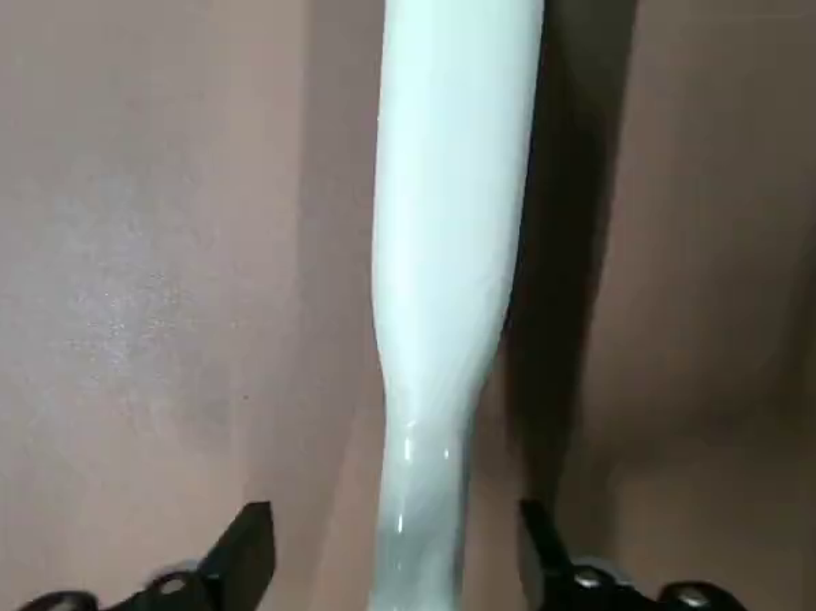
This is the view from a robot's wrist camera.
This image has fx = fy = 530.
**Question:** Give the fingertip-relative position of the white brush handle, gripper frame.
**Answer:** Right 1.6 cm, up 12.0 cm, back 2.1 cm

